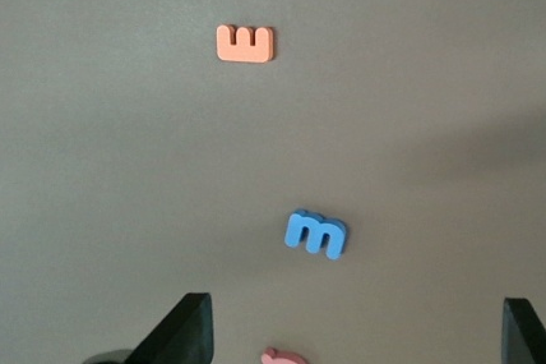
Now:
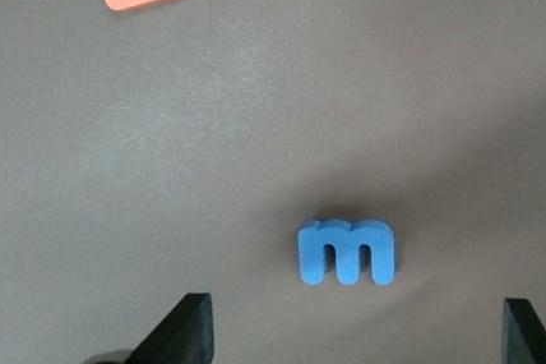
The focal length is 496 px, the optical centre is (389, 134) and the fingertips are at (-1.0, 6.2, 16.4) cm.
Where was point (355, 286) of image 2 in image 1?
[315, 255]
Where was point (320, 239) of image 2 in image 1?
[302, 222]
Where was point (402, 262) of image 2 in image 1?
[346, 248]
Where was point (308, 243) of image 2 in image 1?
[294, 222]
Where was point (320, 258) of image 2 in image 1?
[299, 233]
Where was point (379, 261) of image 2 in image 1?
[333, 245]
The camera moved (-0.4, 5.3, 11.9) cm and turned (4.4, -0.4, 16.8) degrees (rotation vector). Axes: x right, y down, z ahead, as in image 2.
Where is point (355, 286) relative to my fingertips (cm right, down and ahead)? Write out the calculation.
Match in image 1: (315, 255)
Lens distortion: small
Without the rotation = (315, 255) rotated by (-4.4, 0.4, -16.8) degrees = (361, 312)
Disparity in y = 312 - 286 = 26 px
Pixels from centre = 312 - 134 = 178 px
Depth = (focal length * move down - pixels from centre * move ahead) / disparity = (496 * 5.3 - 178 * 11.9) / 26 = (2628.8 - 2118.2) / 26 = 510.6 / 26 = 19.6 cm
Right of the camera = (x - centre x) * depth / focal length = (355 - 389) * 19.6 / 496 = -1.3 cm
Down from the camera = (y - centre y) * depth / focal length = (286 - 134) * 19.6 / 496 = 6.0 cm
From the fingertips = (right, down, depth) - fingertips = (-1.3, 6.0, 19.6) - (-1.0, 6.2, 16.4) = (-0.3, -0.2, 3.2) cm
Between the fingers? no
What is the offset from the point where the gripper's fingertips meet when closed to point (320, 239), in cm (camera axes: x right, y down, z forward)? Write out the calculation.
Match in image 1: (302, 222)
Lens distortion: small
Without the rotation = (302, 222) rotated by (-4.4, 0.4, -16.8) degrees = (339, 283)
Disparity in y = 283 - 239 = 44 px
Pixels from centre = 283 - 134 = 149 px
Depth = (focal length * move down - pixels from centre * move ahead) / disparity = (496 * 5.3 - 149 * 11.9) / 44 = (2628.8 - 1773.1) / 44 = 855.7 / 44 = 19.4 cm
Right of the camera = (x - centre x) * depth / focal length = (320 - 389) * 19.4 / 496 = -2.7 cm
Down from the camera = (y - centre y) * depth / focal length = (239 - 134) * 19.4 / 496 = 4.1 cm
From the fingertips = (right, down, depth) - fingertips = (-2.7, 4.1, 19.4) - (-1.0, 6.2, 16.4) = (-1.7, -2.1, 3.0) cm
Between the fingers? no
